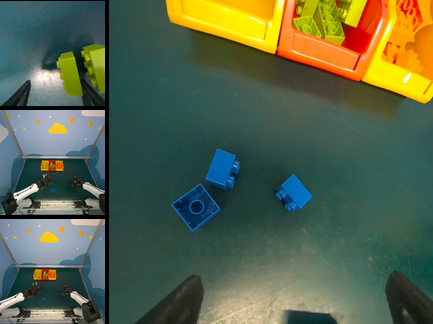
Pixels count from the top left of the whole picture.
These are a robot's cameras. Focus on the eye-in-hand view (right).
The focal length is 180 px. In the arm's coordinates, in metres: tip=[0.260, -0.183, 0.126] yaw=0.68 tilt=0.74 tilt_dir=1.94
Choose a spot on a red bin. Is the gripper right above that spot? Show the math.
Red bin: at (322, 53)
Going straight down, the gripper lands at: (262, 247)
Gap right in the image: about 0.061 m
Gap up in the image: about 0.217 m
Image right, in the arm's axes = (cos(yaw), sin(yaw)) = (cos(0.68), sin(0.68)) = (0.778, 0.629)
Image up, in the arm's axes = (-sin(yaw), cos(yaw)) = (-0.629, 0.778)
Move = gap right * image right + gap up * image up = 0.061 * (0.778, 0.629) + 0.217 * (-0.629, 0.778) = (-0.089, 0.207) m
Target = tip + move = (0.260, -0.183) + (-0.089, 0.207) = (0.171, 0.024) m
Length of the move = sqrt((-0.089)^2 + 0.207^2) = 0.225 m
Lined up (within 0.02 m)? 0.225 >= 0.02, so no
